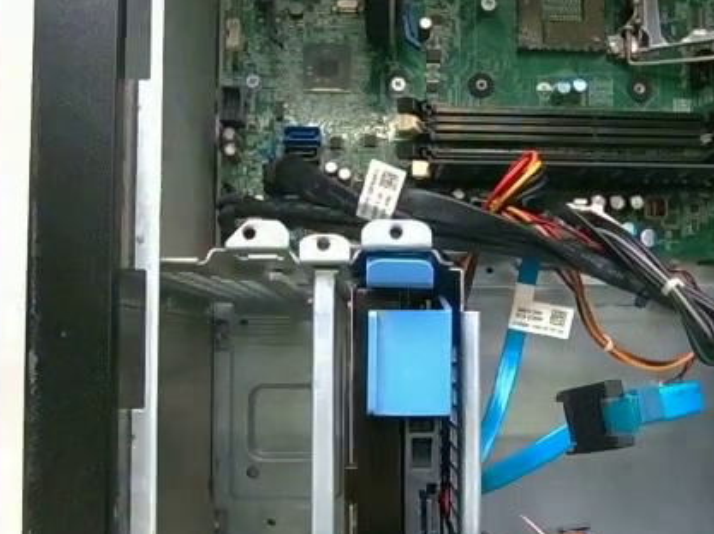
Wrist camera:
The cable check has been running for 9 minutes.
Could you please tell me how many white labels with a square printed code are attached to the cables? There are two white labels with a square printed code on the cables.
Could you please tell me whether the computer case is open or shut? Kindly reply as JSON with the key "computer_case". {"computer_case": "open"}
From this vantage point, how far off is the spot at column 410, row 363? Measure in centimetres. About 16.8 centimeters
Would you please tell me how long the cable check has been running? The cable check has been running for 9 minutes.
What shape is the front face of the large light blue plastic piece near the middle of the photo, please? It is roughly rectangular.
